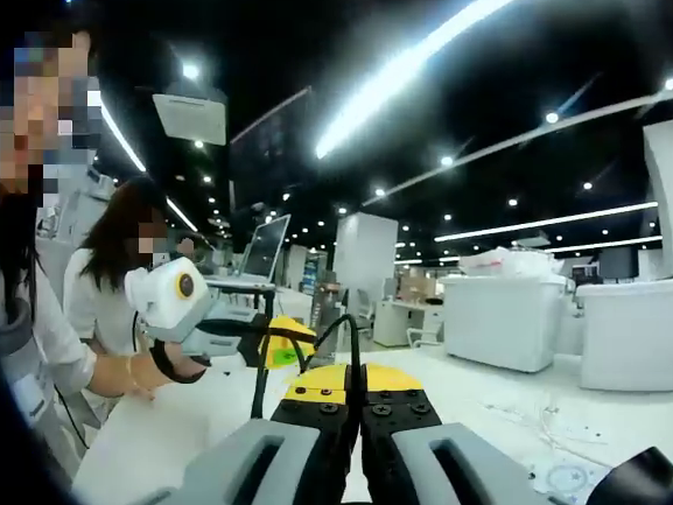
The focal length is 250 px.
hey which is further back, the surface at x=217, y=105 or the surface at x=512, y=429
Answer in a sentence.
For the surface at x=217, y=105 versus the surface at x=512, y=429, the deeper object is the surface at x=217, y=105.
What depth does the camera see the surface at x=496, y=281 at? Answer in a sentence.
The surface at x=496, y=281 appears at a camera distance of 0.58 m.
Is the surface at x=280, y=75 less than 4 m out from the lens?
Yes.
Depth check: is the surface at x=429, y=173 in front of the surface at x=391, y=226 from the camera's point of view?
Yes.
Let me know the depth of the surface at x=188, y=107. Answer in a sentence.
The surface at x=188, y=107 appears at a camera distance of 1.99 m.
